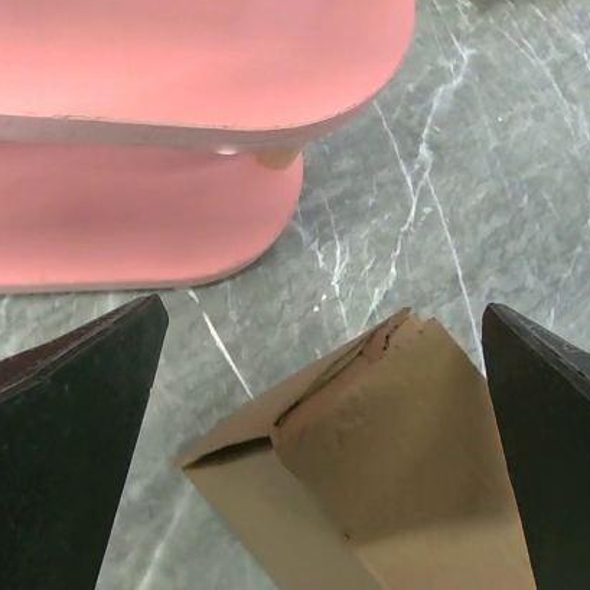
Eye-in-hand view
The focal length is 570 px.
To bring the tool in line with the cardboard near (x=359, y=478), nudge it right.
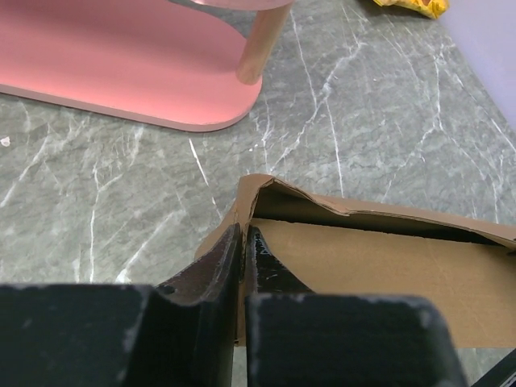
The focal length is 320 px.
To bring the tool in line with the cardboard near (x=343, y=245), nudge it right.
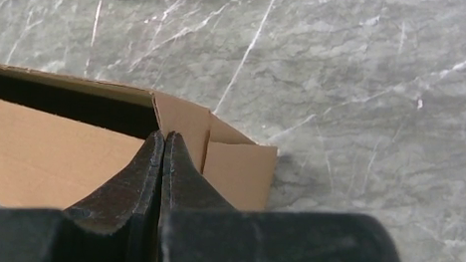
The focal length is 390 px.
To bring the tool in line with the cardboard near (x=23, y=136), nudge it left.
